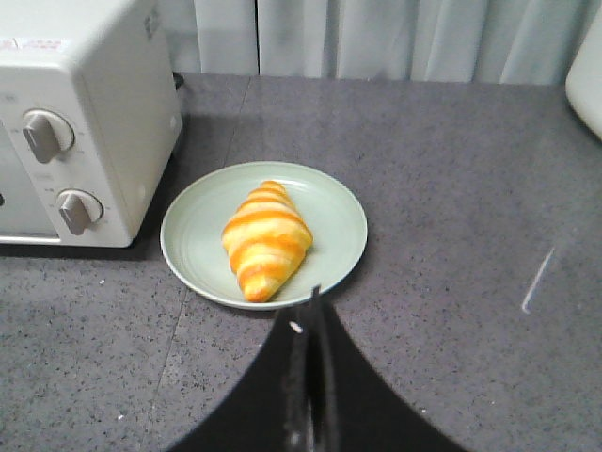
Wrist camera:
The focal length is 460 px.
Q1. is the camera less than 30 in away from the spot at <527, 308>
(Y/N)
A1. Y

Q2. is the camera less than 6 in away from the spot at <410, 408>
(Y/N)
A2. Y

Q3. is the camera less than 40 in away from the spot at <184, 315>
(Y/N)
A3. Y

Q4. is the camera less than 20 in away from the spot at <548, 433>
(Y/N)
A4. Y

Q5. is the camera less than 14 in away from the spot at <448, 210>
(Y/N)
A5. N

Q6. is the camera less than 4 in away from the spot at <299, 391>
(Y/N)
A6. Y

